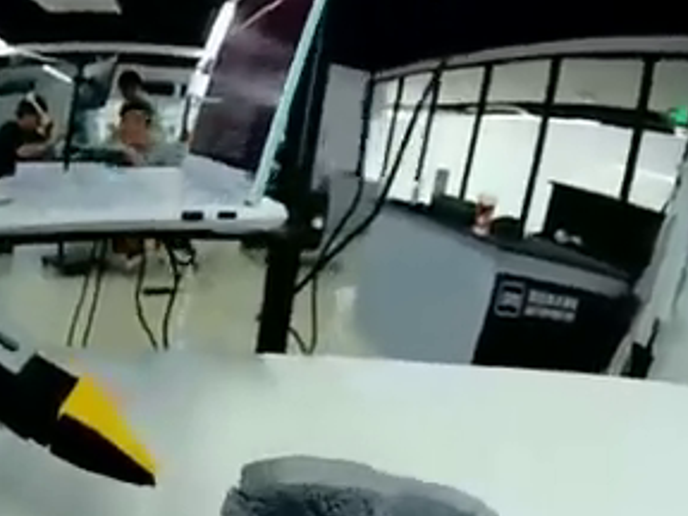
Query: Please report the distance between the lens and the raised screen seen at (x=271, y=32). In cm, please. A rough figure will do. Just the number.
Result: 40
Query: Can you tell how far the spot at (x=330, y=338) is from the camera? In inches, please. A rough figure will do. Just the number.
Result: 119
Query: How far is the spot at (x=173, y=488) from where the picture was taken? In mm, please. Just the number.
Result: 237
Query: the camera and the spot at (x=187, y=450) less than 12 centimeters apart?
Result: Nope.
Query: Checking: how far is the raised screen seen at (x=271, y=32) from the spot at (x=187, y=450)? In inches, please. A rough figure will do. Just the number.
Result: 13
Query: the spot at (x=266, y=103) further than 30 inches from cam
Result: Nope.
